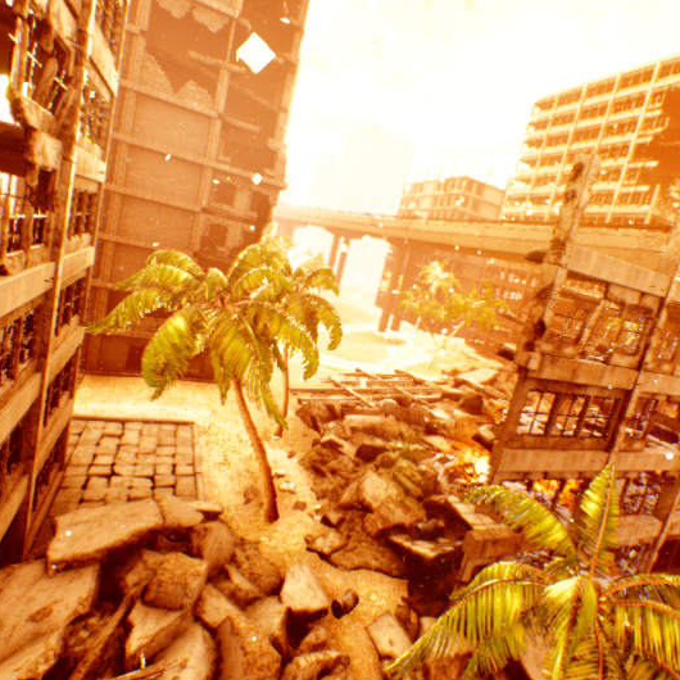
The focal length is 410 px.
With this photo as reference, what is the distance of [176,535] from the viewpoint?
14.7 m

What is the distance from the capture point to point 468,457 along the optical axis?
85.1ft

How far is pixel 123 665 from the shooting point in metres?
9.75

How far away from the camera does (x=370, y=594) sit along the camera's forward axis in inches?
593

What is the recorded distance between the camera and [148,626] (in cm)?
1022

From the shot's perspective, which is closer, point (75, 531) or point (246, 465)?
point (75, 531)

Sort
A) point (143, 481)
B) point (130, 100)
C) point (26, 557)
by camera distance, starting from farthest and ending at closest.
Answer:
point (130, 100), point (143, 481), point (26, 557)

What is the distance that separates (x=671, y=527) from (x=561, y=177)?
5443cm

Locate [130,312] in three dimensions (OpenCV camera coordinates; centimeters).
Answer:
(-802, -111, 1624)

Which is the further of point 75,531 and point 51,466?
point 51,466

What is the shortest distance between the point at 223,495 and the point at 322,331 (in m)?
53.2

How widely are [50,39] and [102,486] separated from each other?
15.5 metres

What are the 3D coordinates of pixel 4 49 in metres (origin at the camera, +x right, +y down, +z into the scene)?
(-10.47, -9.13, 12.98)

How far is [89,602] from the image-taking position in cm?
1095

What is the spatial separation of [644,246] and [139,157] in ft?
123

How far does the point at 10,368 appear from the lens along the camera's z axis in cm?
978

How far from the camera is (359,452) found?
22.7m

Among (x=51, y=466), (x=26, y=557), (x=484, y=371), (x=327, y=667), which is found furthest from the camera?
(x=484, y=371)

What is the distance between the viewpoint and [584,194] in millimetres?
10377

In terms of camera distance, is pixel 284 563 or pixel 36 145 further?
pixel 284 563

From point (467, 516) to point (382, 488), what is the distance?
19.6 feet

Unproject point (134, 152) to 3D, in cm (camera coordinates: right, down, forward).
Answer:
(-1303, -1202, 2627)

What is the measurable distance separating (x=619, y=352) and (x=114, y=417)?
23284 mm
